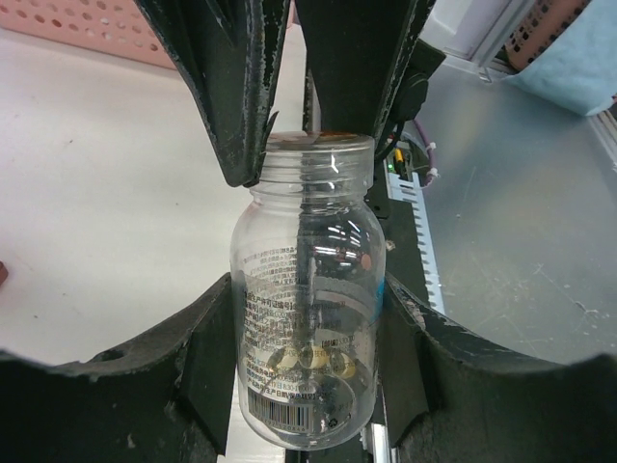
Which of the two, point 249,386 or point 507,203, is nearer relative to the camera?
point 249,386

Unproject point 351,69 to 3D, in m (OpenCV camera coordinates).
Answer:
(0.011, -0.047, 0.110)

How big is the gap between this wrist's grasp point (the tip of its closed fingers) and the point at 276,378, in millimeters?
47

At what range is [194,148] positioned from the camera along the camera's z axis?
362 mm

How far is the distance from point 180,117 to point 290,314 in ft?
1.095

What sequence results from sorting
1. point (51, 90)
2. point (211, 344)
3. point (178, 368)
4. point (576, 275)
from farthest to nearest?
point (576, 275) → point (51, 90) → point (211, 344) → point (178, 368)

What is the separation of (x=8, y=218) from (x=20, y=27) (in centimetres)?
22.6

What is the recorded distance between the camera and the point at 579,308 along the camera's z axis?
0.391 metres

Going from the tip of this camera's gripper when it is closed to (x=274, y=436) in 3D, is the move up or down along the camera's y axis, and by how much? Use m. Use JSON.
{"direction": "down", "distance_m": 0.045}

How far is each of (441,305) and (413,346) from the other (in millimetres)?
269

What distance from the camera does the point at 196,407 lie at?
0.085m

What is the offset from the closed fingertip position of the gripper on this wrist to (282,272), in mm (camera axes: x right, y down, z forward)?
(-6, -8, -47)

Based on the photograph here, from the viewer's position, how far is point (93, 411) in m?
0.051

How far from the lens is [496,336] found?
33.9 centimetres

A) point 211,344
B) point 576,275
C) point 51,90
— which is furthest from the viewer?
point 576,275

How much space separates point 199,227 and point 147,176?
68 mm

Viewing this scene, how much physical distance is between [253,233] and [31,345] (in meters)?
0.216

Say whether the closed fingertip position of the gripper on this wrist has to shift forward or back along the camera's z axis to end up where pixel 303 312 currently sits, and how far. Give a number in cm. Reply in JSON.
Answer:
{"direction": "back", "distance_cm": 4.6}

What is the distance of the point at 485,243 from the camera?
40.4cm

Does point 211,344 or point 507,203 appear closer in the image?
point 211,344

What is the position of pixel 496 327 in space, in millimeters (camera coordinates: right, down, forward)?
(169, 89, 345)

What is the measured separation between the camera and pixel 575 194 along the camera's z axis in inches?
20.05

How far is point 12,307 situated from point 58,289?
0.026 m

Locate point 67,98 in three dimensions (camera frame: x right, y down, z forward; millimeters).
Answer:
(-231, -124, 348)

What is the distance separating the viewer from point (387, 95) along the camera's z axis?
11.5 centimetres

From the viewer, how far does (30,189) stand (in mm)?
288

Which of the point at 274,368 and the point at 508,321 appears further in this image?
the point at 508,321
